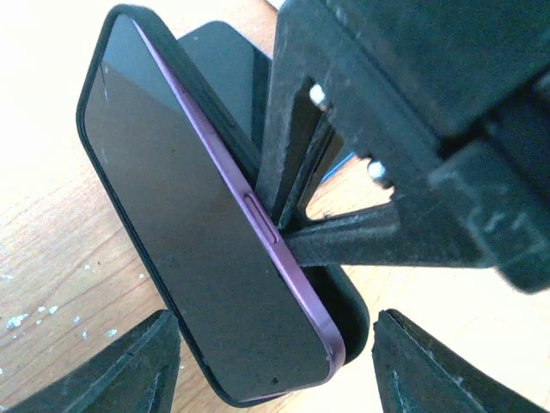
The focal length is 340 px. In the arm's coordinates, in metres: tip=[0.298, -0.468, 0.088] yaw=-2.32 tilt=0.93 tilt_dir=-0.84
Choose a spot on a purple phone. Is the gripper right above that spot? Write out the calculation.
Purple phone: at (262, 335)
Where the gripper would land: (272, 336)
Offset right in the image ≈ -0.002 m
Offset up in the image ≈ 0.001 m
Image right, in the arm's axes = (cos(yaw), sin(yaw)) = (cos(-2.32), sin(-2.32)) = (-0.681, -0.732)
Image up, in the arm's axes = (-sin(yaw), cos(yaw)) = (0.732, -0.681)
Move = offset right × image right + offset up × image up = -0.002 × (-0.681, -0.732) + 0.001 × (0.732, -0.681) = (0.002, 0.001) m
Target = tip + move = (0.298, -0.468) + (0.002, 0.001) = (0.300, -0.467) m
Distance to move = √(0.002² + 0.001²) = 0.002 m
Lined up (within 0.02 m)? 0.002 < 0.02, so yes
